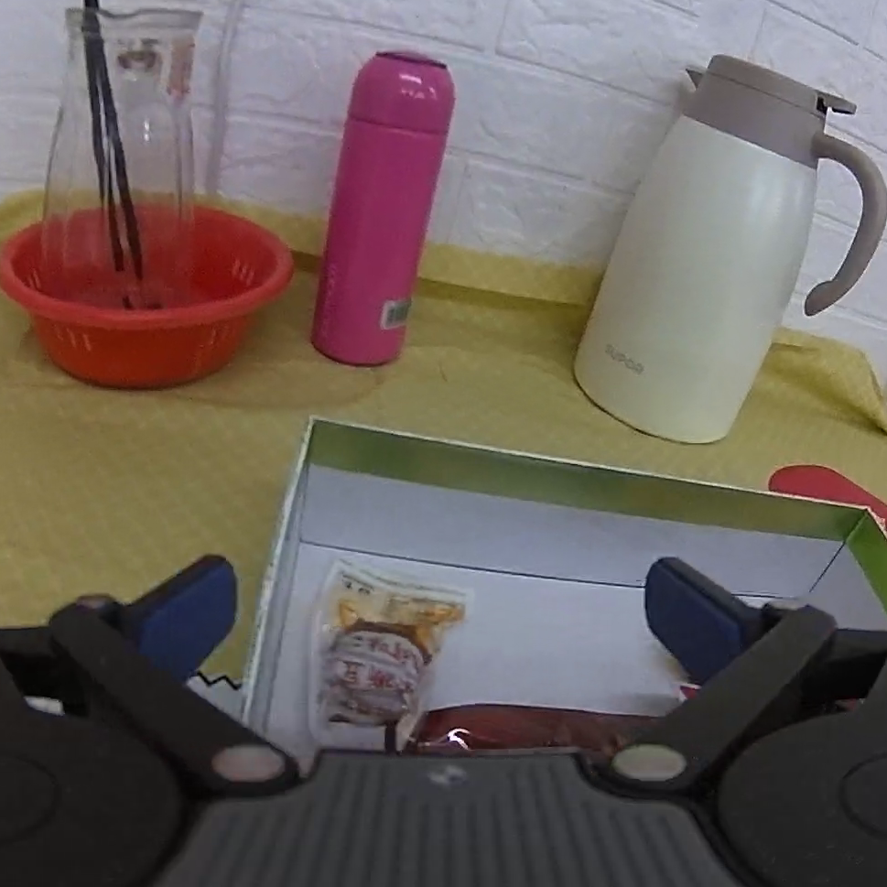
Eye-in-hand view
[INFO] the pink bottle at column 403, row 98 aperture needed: 6 cm
